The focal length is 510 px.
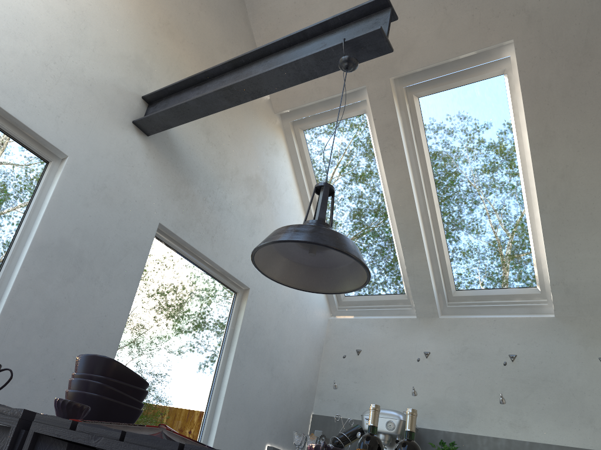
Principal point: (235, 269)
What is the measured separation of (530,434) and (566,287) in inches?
40.4

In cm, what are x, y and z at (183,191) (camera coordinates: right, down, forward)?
(-35, -51, 337)

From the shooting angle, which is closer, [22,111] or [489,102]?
[22,111]

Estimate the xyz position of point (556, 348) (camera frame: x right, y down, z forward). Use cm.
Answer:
(218, 55, 351)

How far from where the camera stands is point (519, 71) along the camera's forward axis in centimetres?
321

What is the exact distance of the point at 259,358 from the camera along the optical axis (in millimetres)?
3876

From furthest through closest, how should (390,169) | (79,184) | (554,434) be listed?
(390,169) → (554,434) → (79,184)

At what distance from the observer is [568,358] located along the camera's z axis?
11.3 ft

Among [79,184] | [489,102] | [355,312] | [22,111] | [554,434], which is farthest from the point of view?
[355,312]

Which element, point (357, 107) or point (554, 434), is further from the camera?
point (357, 107)

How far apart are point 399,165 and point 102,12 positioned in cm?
229

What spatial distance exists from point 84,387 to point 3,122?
168 centimetres

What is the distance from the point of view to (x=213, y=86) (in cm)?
281

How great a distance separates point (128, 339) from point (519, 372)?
2682 mm

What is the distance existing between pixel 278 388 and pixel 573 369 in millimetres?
2029

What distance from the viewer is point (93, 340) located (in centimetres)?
275

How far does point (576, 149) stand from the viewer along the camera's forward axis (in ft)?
10.5

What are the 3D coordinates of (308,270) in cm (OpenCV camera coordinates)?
(28, 1, 202)

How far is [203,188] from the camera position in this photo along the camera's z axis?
353cm

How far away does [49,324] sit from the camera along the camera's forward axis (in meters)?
2.56

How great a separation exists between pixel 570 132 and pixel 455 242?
3.63ft

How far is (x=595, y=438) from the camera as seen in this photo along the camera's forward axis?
317 cm

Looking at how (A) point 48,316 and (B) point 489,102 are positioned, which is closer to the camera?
(A) point 48,316
